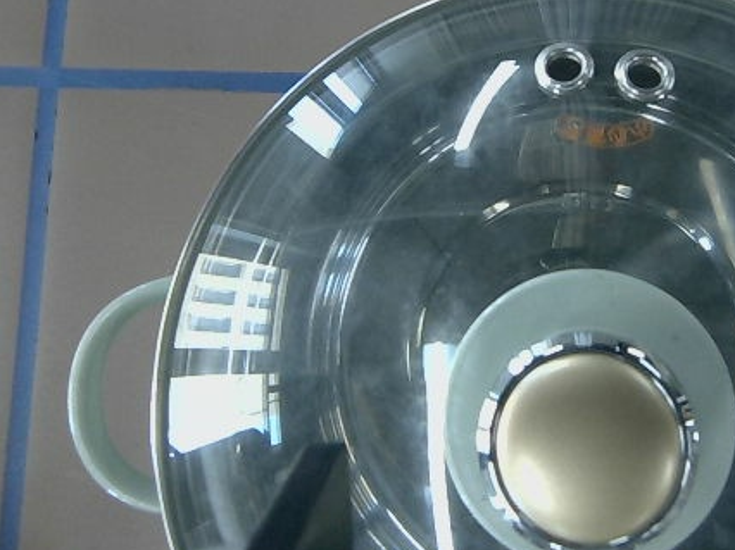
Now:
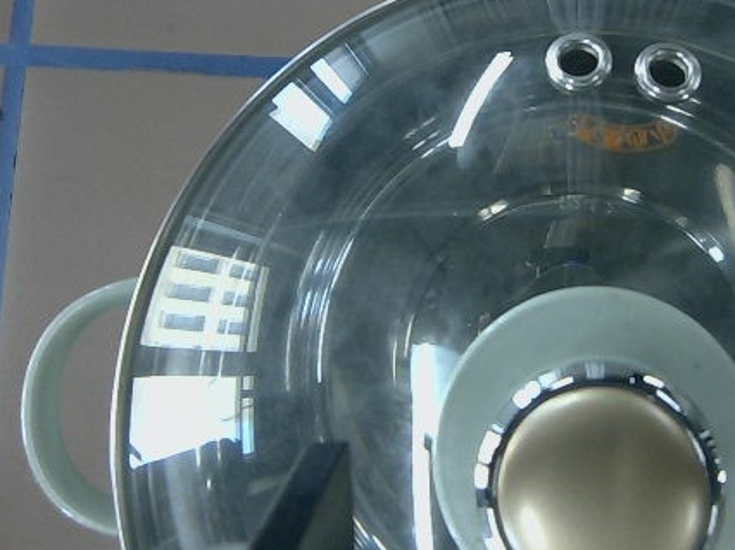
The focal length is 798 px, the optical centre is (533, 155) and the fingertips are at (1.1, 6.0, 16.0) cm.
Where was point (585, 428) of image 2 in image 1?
[573, 390]
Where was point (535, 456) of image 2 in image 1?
[529, 415]
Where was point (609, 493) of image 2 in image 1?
[595, 447]
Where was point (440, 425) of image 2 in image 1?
[447, 396]
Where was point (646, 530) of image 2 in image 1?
[628, 479]
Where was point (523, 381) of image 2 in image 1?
[517, 351]
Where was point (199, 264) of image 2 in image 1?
[224, 270]
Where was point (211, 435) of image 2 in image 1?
[241, 425]
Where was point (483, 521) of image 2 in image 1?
[487, 481]
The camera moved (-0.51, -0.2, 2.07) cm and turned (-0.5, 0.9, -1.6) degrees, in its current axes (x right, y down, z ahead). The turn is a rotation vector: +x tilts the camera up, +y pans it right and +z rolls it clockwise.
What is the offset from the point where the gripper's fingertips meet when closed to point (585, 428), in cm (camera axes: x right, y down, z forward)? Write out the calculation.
Match in image 1: (573, 390)
Lens distortion: small
With the camera's turn undone = (573, 390) rotated by (0.5, -0.9, 1.6) degrees = (554, 383)
Parallax in y = 383 − 428 = -45 px
Pixels from centre = 383 − 155 = 228 px
Depth = (focal length × move down − pixels from centre × move ahead) ÷ parallax = (798 × (-0.2) − 228 × 2.07) ÷ (-45) = (-159.6 − 471.96) ÷ (-45) = -631.56 ÷ (-45) = 14.0 cm
Right of the camera = (x − centre x) × depth ÷ focal length = (585 − 533) × 14.0 ÷ 798 = 0.9 cm
Down from the camera = (y − centre y) × depth ÷ focal length = (428 − 155) × 14.0 ÷ 798 = 4.8 cm
From the fingertips = (right, down, depth) − fingertips = (0.9, 4.8, 14.0) − (1.1, 6.0, 16.0) = (-0.2, -1.2, -2.0) cm
Between the fingers? maybe
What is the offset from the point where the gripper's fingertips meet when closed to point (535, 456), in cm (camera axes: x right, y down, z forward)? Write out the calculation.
Match in image 1: (529, 415)
Lens distortion: small
With the camera's turn undone = (529, 415) rotated by (0.5, -0.9, 1.6) degrees = (509, 407)
Parallax in y = 407 − 456 = -49 px
Pixels from centre = 407 − 155 = 252 px
Depth = (focal length × move down − pixels from centre × move ahead) ÷ parallax = (798 × (-0.2) − 252 × 2.07) ÷ (-49) = (-159.6 − 521.64) ÷ (-49) = -681.24 ÷ (-49) = 13.9 cm
Right of the camera = (x − centre x) × depth ÷ focal length = (535 − 533) × 13.9 ÷ 798 = 0.0 cm
Down from the camera = (y − centre y) × depth ÷ focal length = (456 − 155) × 13.9 ÷ 798 = 5.2 cm
From the fingertips = (right, down, depth) − fingertips = (0.0, 5.2, 13.9) − (1.1, 6.0, 16.0) = (-1.1, -0.8, -2.1) cm
Between the fingers? yes
